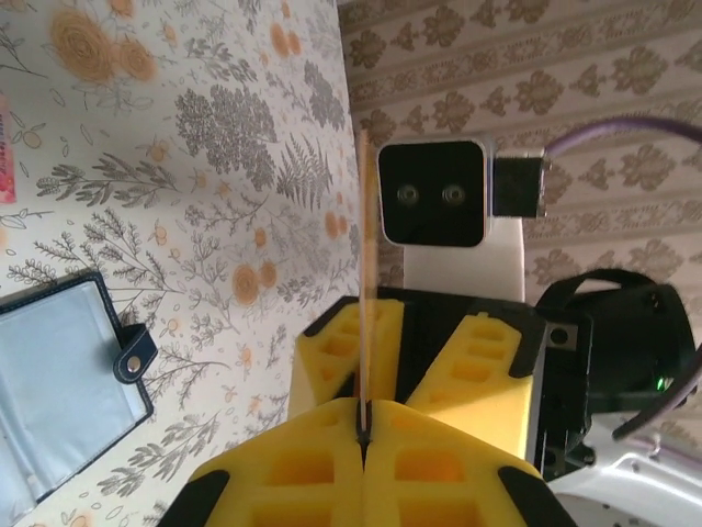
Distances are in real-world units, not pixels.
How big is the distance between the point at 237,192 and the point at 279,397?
21.1cm

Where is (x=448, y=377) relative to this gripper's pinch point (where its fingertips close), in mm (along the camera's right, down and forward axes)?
(22, -6, 15)

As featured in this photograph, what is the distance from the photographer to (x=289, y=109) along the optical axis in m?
0.518

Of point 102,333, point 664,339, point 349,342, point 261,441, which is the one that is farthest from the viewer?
point 102,333

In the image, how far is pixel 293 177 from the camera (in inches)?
20.21

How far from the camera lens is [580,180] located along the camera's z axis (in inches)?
25.30

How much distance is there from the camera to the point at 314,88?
0.590 meters

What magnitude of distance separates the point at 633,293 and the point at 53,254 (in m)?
0.315

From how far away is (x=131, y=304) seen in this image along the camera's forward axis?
0.289m

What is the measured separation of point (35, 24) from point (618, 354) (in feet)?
1.196

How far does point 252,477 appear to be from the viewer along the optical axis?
0.062 m

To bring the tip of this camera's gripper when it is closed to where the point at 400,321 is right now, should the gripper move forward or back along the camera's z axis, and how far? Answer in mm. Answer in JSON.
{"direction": "forward", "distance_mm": 54}

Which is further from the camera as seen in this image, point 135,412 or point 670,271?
point 670,271

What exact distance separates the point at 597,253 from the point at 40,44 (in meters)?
0.687

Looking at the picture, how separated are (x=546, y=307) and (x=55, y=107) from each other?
29.0 centimetres

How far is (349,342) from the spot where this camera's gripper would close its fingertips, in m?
0.038

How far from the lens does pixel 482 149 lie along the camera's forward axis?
0.491 ft

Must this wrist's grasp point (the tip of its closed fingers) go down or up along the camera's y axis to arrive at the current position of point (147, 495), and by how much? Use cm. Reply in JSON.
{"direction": "down", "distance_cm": 12.2}

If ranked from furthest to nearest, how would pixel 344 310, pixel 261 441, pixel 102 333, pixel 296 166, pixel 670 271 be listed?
pixel 670 271 → pixel 296 166 → pixel 102 333 → pixel 344 310 → pixel 261 441

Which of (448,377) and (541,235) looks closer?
(448,377)

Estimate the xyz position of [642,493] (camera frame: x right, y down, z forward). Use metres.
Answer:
(0.194, 0.155, 0.286)

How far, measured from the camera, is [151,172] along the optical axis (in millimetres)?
315

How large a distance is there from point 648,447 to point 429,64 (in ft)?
2.093

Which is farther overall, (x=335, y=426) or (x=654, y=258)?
(x=654, y=258)

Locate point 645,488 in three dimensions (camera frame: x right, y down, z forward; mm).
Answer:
(194, 149, 282)

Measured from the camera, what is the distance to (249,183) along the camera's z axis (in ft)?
1.404

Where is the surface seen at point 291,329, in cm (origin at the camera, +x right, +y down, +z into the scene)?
(-7.1, 7.3, 47.6)
